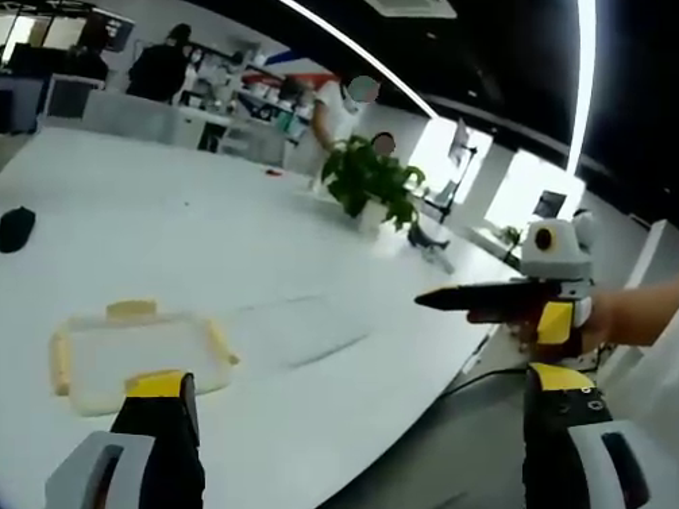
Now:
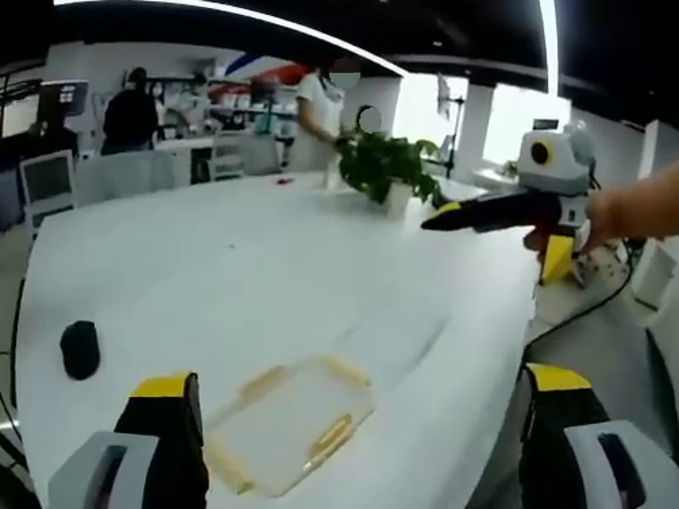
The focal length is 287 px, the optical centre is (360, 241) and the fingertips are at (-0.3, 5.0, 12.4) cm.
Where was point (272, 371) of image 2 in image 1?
[144, 304]
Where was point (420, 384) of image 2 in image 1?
[297, 384]
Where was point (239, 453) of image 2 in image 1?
[76, 361]
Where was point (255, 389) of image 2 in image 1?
[122, 315]
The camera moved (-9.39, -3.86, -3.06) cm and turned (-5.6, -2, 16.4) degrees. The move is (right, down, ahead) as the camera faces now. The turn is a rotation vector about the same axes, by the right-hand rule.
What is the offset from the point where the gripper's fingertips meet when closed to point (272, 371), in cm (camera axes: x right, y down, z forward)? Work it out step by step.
Same point in image 1: (144, 304)
Lens distortion: too large to triangulate
Estimated depth: about 27.3 cm
Right of the camera: about -9.4 cm
Down from the camera: about 13.9 cm
Offset = (right, down, depth) - fingertips = (-9.4, 13.9, 27.3) - (-0.3, 5.0, 12.4) = (-9.1, 8.9, 14.9) cm
Is that point where the fingertips would close? no
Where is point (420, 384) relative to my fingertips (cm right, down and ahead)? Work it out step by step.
Same point in image 1: (297, 384)
Lens distortion: too large to triangulate
Estimated depth: about 32.2 cm
Right of the camera: about 7.5 cm
Down from the camera: about 17.9 cm
Offset = (right, down, depth) - fingertips = (7.5, 17.9, 32.2) - (-0.3, 5.0, 12.4) = (7.8, 12.9, 19.8) cm
Is that point where the fingertips would close? no
